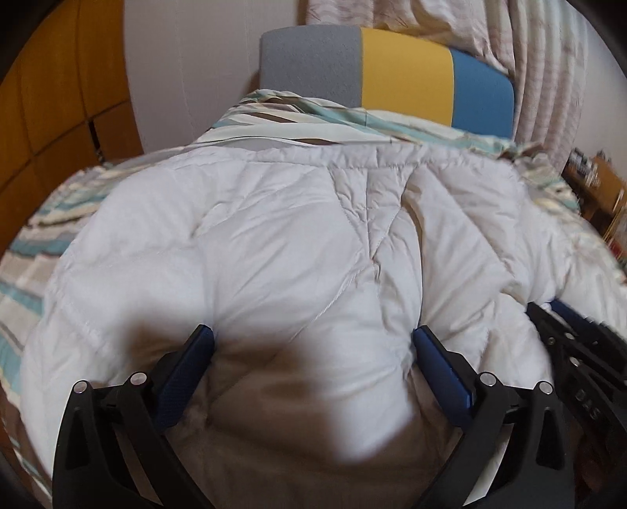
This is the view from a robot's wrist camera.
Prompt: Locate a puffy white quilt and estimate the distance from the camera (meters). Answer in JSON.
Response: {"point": [274, 235], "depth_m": 0.123}

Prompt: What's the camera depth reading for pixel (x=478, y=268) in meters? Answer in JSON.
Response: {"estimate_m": 0.106}

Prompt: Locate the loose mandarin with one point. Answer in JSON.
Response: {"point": null}

